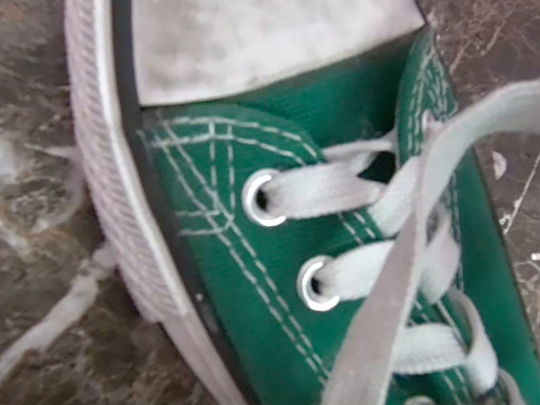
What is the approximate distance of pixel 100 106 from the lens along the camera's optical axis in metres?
0.101

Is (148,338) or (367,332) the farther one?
(148,338)

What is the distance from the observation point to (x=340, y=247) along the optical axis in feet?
0.332

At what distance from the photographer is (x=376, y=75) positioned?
0.112 metres

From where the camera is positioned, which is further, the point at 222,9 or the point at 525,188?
the point at 525,188

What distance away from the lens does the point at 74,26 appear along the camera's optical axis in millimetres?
105

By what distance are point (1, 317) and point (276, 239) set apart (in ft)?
0.197

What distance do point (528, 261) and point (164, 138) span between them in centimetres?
13.4

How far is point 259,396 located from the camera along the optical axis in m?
0.100

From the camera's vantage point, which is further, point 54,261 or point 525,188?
point 525,188

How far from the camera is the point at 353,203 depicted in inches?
3.90

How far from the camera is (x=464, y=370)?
0.334 ft

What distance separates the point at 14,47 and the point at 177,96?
0.165ft

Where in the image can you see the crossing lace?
(378, 316)

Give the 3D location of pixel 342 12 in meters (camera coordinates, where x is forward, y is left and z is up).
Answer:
(0.109, -0.015, 0.035)

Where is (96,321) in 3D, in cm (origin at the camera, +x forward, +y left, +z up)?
(12.1, 3.7, -2.4)

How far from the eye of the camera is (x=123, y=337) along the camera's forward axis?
4.83 inches

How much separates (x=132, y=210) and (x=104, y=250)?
2.6 cm
